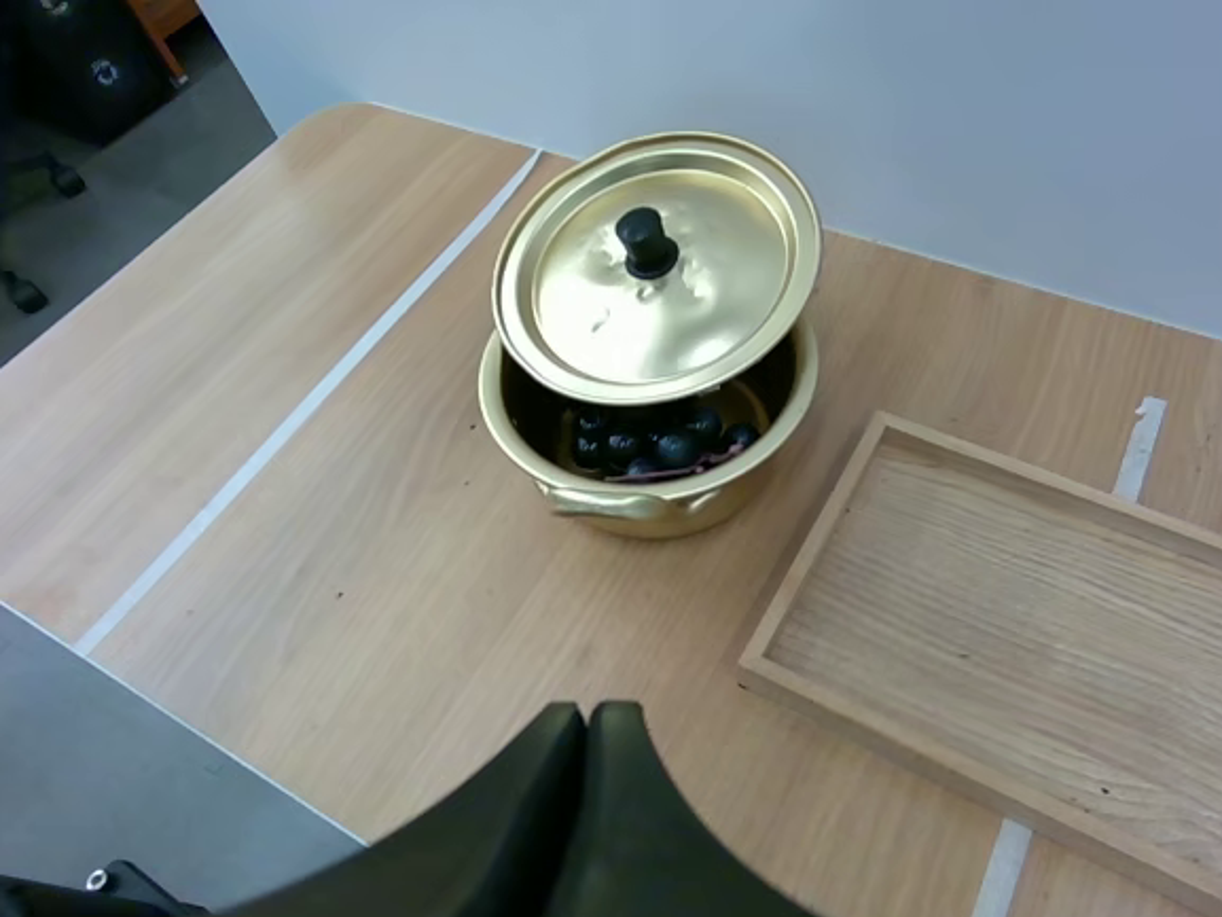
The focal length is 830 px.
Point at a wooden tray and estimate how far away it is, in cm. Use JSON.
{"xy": [1123, 676], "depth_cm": 36.1}
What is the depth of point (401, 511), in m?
0.453
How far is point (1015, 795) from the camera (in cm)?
33.1
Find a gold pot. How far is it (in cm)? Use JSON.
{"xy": [524, 414], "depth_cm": 41.5}
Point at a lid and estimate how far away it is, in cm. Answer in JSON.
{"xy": [661, 265], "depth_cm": 38.3}
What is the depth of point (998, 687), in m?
0.364
